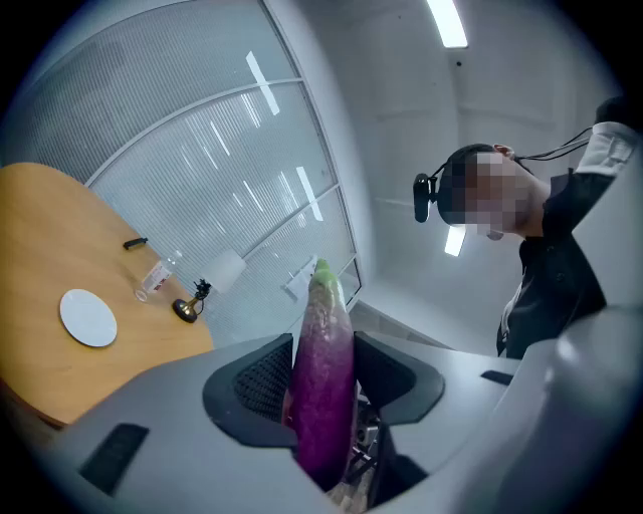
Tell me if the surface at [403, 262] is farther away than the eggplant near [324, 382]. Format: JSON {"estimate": true}
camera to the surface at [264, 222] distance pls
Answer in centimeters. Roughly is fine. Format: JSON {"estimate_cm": 119}
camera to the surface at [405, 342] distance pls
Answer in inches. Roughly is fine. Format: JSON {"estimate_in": 3}
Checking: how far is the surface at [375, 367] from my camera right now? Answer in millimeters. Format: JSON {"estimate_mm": 70}
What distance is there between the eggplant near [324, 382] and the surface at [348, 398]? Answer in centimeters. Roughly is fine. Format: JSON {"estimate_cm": 2}
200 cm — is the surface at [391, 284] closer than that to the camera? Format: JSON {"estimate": false}
